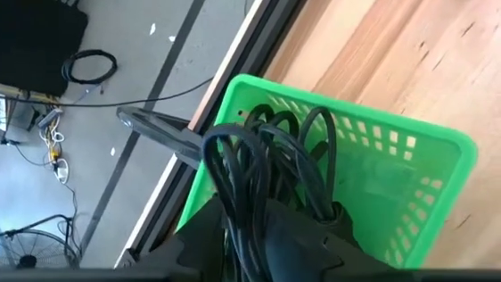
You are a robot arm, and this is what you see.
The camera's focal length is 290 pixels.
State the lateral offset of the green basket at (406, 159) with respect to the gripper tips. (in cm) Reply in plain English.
9.1 centimetres to the right, approximately.
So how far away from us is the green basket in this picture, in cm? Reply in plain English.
Roughly 15.3 centimetres from the viewpoint.
